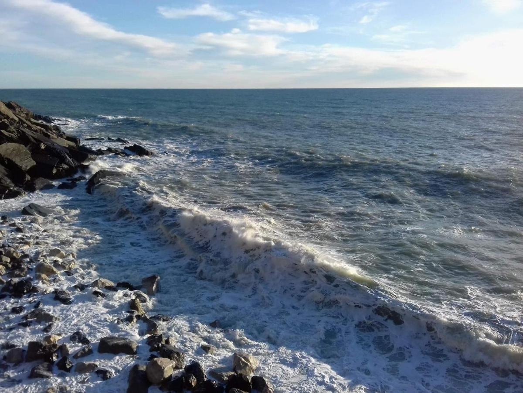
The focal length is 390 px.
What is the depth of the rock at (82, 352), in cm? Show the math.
Edges: (73, 357), (91, 348)
Actual size ≈ 34.9 cm
Size in the image = √((91 − 73)² + (357 − 348)²) = 20 px
Depth = focal length × actual size ÷ size in the image = 390 × 34.9 ÷ 20 = 680.5 cm
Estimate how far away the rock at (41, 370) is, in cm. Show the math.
Edges: (29, 373), (52, 373)
Actual size ≈ 34.9 cm
Size in the image = 52 − 29 = 23 px
Depth = focal length × actual size ÷ size in the image = 390 × 34.9 ÷ 23 = 591.8 cm
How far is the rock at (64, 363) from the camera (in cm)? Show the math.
Edges: (55, 364), (72, 364)
Actual size ≈ 26.7 cm
Size in the image = 72 − 55 = 17 px
Depth = focal length × actual size ÷ size in the image = 390 × 26.7 ÷ 17 = 612.5 cm
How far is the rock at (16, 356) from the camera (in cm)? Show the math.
Edges: (5, 356), (24, 356)
Actual size ≈ 30.4 cm
Size in the image = 24 − 5 = 19 px
Depth = focal length × actual size ÷ size in the image = 390 × 30.4 ÷ 19 = 624.0 cm
